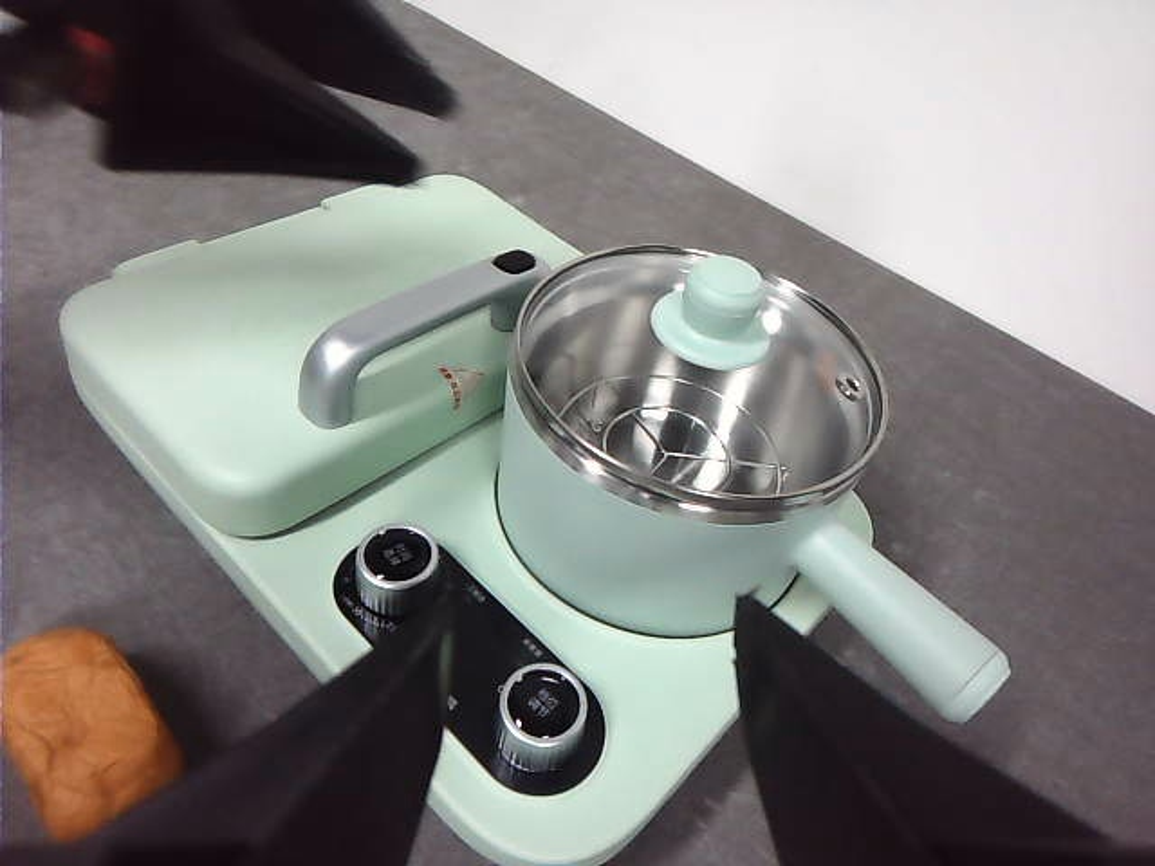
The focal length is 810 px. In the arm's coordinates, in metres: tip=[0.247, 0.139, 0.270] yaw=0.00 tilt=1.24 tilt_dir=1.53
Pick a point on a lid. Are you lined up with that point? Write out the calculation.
Lid: pixel (699, 386)
Spot straight below the gripper: below the image
Error right in the image: about 0.058 m
Error up in the image: about 0.196 m
Image right, in the arm's axes = (cos(yaw), sin(yaw)) = (cos(0.00), sin(0.00)) = (1.000, 0.000)
Image up, in the arm's axes = (-sin(yaw), cos(yaw)) = (0.000, 1.000)
Move = error right * image right + error up * image up = 0.058 * (1.000, 0.000) + 0.196 * (0.000, 1.000) = (0.058, 0.196) m
New position = tip + move = (0.247, 0.139) + (0.058, 0.196) = (0.305, 0.335) m
Length of the move = sqrt(0.058^2 + 0.196^2) = 0.204 m
Lined up (within 0.02 m)? 0.204 >= 0.02, so no
